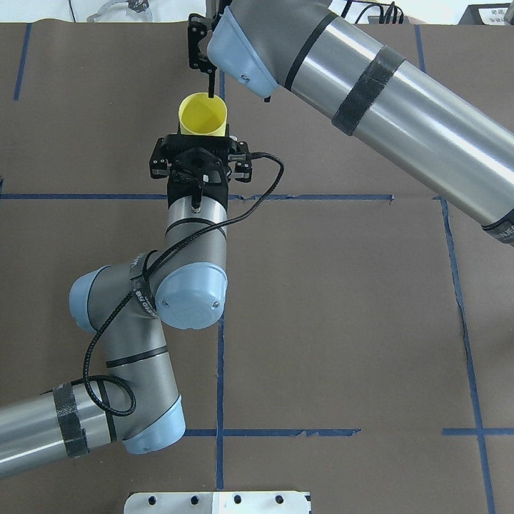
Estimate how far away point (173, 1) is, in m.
1.204
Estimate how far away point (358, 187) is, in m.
0.905
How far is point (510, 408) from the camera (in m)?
0.771
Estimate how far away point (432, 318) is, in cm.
82.4
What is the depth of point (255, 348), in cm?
80.1
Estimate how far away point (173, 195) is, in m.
0.618
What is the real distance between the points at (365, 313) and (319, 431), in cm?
20.4
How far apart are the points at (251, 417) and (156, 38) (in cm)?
76.4
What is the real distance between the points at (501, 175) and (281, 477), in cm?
53.6
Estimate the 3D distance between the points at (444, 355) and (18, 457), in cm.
62.8
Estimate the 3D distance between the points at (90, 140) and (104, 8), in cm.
45.3
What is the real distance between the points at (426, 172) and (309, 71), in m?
0.132
